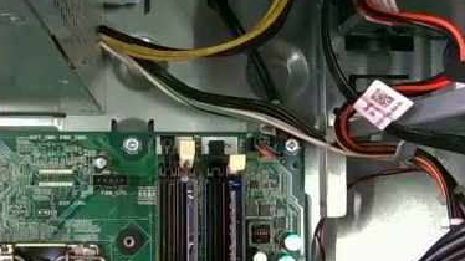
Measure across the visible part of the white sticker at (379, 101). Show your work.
True span ≈ 1.3 cm
Edges: (366, 91), (398, 117)
Apparent span = √((398 - 366)² + (117 - 91)²) = 41 px
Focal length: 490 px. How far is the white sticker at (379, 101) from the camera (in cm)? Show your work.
Distance = focal length · true span / apparent span = 490 · 1.3 / 41 = 15.5 cm
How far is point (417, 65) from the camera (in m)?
0.236
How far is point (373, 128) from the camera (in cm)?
18.9
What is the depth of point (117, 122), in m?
0.233
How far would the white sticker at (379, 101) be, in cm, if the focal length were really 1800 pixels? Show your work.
Distance = focal length · true span / apparent span = 1800 · 1.3 / 41 = 57.1 cm
